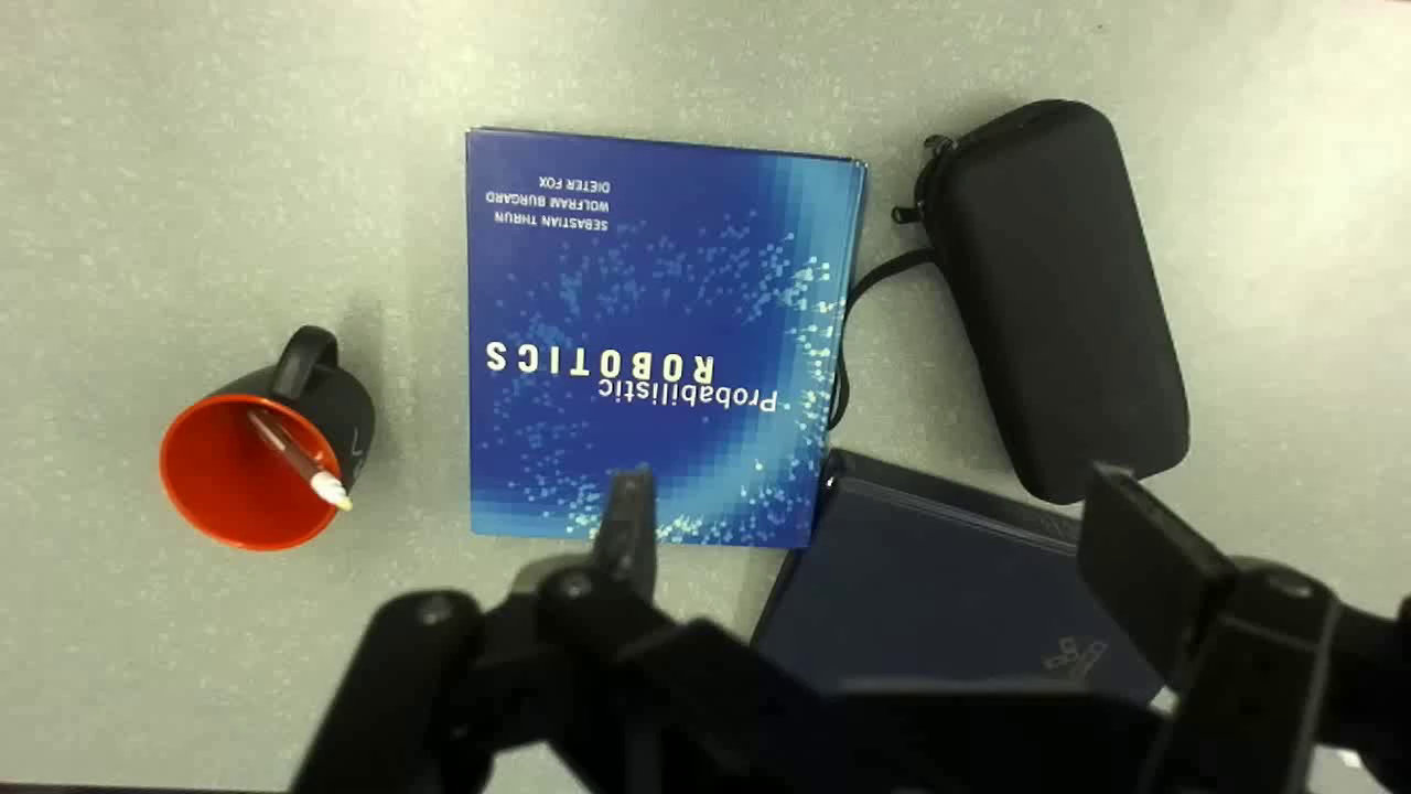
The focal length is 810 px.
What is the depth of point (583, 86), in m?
0.433
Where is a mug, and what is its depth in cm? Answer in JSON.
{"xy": [245, 480], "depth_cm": 46.5}
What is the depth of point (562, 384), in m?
0.455
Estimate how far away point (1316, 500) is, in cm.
53.9
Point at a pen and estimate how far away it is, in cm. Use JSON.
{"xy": [299, 454], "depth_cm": 43.2}
